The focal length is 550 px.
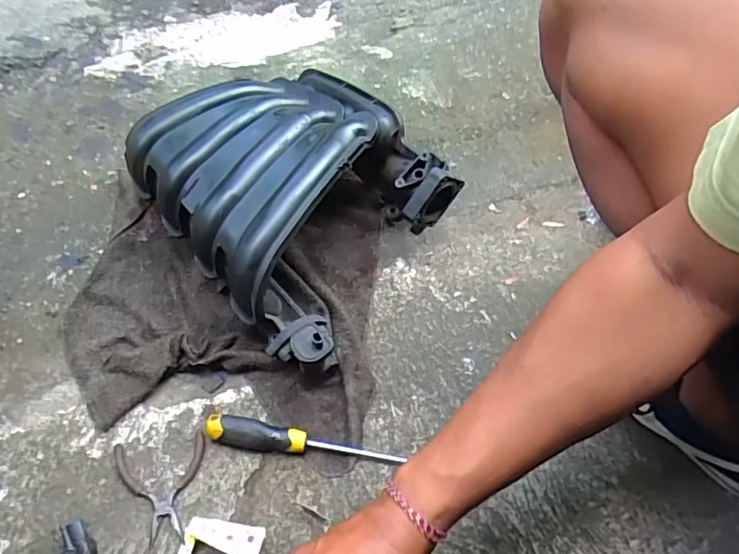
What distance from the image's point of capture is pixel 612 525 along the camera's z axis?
1.866ft

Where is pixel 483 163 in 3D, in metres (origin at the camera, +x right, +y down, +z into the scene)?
(0.182, -0.188, 0.925)

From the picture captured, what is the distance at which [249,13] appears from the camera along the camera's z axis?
1.062m

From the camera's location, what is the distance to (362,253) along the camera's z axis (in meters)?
0.786

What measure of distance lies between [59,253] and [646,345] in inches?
27.93

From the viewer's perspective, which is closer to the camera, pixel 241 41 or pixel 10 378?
pixel 10 378

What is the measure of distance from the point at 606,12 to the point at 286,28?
756 mm

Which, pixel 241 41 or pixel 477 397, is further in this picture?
pixel 241 41

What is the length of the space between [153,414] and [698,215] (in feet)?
1.847

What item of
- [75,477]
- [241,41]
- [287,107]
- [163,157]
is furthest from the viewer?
[241,41]

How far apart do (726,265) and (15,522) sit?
2.172 ft

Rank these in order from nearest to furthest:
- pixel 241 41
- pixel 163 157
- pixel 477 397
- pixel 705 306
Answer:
1. pixel 705 306
2. pixel 477 397
3. pixel 163 157
4. pixel 241 41

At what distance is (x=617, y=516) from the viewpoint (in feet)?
1.882

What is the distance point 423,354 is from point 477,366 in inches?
2.55

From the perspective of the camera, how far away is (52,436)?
0.595 m

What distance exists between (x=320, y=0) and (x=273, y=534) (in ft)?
3.361

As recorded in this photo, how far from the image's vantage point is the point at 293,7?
109.0cm

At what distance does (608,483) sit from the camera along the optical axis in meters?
0.595

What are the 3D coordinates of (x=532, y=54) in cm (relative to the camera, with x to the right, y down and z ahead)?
(31.7, -44.1, 111.9)

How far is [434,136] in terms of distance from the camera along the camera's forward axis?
0.950 metres

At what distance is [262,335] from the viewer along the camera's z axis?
67.7 cm

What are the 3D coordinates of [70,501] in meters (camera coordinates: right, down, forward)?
(-0.321, 0.242, 0.561)

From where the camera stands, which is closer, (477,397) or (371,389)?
(477,397)
